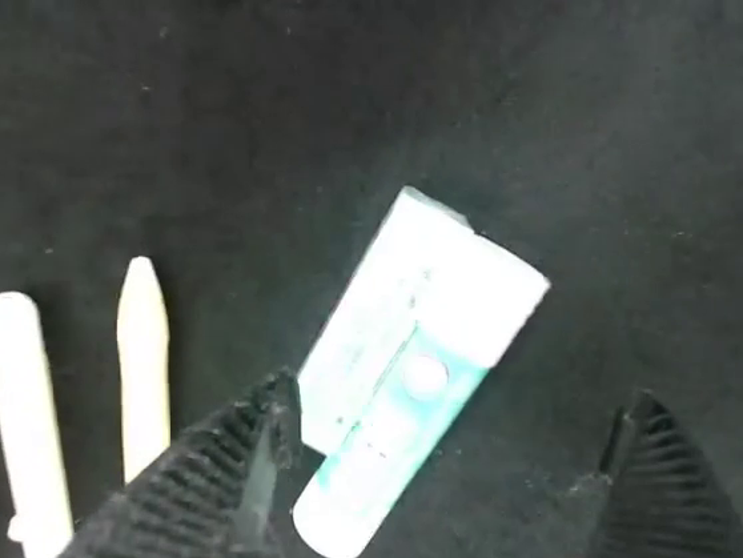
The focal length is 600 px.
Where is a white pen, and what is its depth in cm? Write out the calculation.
Position in the image: (143, 318)
Endpoints: (120, 369), (167, 368)
Size in the image = √((167 - 120)² + (369 - 368)²) = 47 px
Physical size ≈ 1.1 cm
Distance from the camera = focal length × physical size / size in the image = 600 × 1.1 / 47 = 14.0 cm
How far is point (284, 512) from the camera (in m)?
0.167
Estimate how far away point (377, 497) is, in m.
0.141
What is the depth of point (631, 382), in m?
0.149
